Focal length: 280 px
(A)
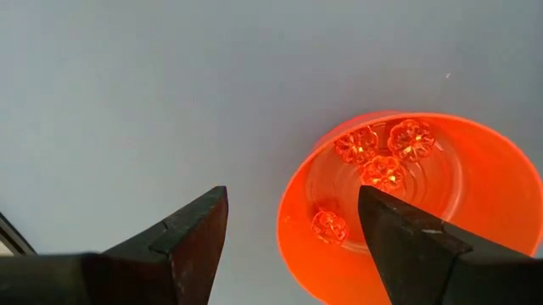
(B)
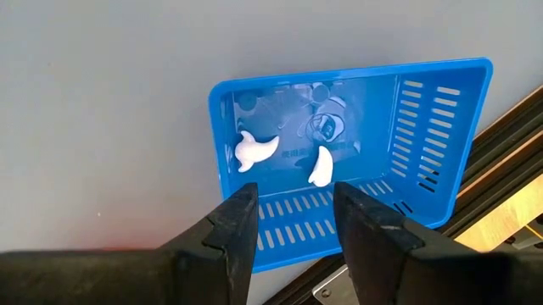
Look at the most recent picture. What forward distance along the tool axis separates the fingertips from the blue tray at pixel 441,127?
Close to 77 mm.
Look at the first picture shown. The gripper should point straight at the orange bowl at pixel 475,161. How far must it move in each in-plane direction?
96 mm right and 1 mm up, roughly.
